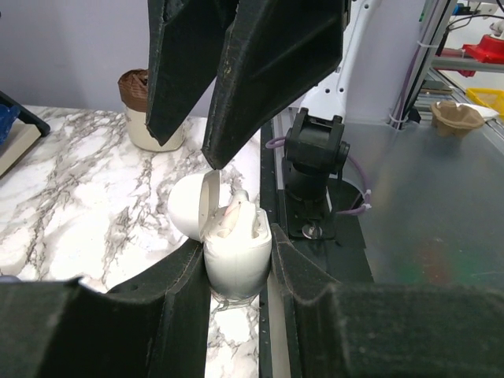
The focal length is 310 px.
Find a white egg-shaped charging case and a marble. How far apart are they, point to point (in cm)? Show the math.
White egg-shaped charging case: at (235, 232), depth ≈ 10.2 cm
Marble: at (83, 200), depth ≈ 48.4 cm
Gap across the image ≈ 26.4 cm
Depth gap = 48.4 − 10.2 = 38.2 cm
Total distance = √(gap across the image² + depth gap²) = √(26.4² + 38.2²) = 46.4 cm
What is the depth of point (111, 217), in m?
0.46
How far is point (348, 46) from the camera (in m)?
0.40
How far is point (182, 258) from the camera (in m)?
0.10
